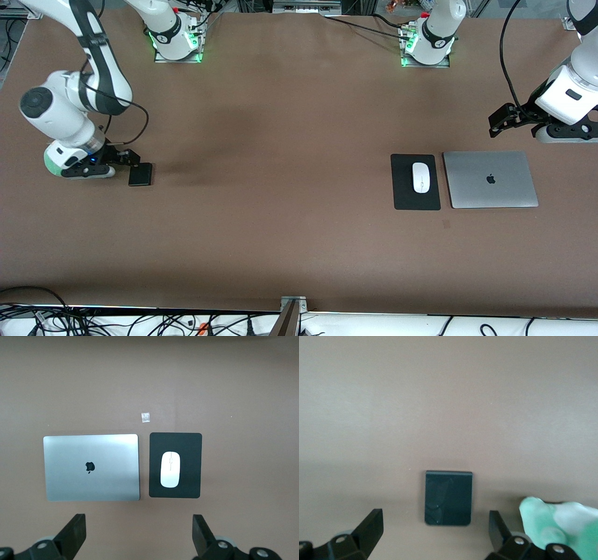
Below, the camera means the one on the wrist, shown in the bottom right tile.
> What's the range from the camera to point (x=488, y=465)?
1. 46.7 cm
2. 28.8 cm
2. 28.8 cm
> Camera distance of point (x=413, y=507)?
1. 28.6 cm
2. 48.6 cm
1. 28.6 cm
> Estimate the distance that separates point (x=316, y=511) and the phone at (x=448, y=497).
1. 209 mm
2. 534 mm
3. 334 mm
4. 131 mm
1. 209 mm
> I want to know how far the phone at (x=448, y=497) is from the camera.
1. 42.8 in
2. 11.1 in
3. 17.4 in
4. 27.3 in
2. 11.1 in
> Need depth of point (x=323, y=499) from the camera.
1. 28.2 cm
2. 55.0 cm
1. 28.2 cm
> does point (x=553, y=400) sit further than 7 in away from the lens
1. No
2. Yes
2. Yes
